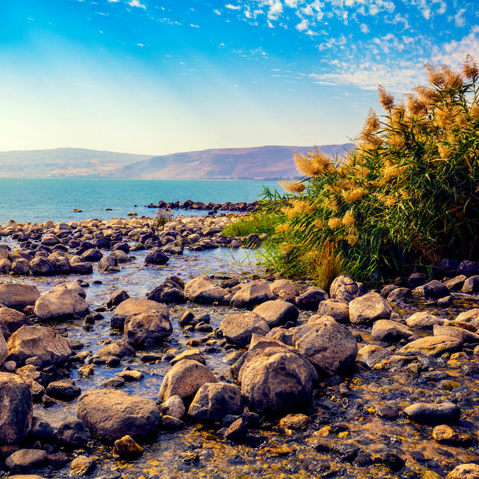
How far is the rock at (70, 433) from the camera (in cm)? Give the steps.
Edges: (54, 434), (90, 434)
Real size ≈ 34.8 cm
Apparent size = 90 − 54 = 36 px
Focal length ≈ 450 px
Depth = focal length × real size / apparent size = 450 × 34.8 / 36 = 435.0 cm
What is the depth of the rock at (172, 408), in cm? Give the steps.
Edges: (159, 407), (185, 407)
Real size ≈ 27.2 cm
Apparent size = 185 − 159 = 26 px
Depth = focal length × real size / apparent size = 450 × 27.2 / 26 = 470.8 cm
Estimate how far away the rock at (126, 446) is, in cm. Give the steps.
Edges: (113, 448), (143, 448)
Real size ≈ 27.2 cm
Apparent size = 143 − 113 = 30 px
Depth = focal length × real size / apparent size = 450 × 27.2 / 30 = 408.0 cm
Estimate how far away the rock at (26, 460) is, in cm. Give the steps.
Edges: (5, 460), (46, 461)
Real size ≈ 36.0 cm
Apparent size = √((46 − 5)² + (461 − 460)²) = 41 px
Depth = focal length × real size / apparent size = 450 × 36.0 / 41 = 395.1 cm
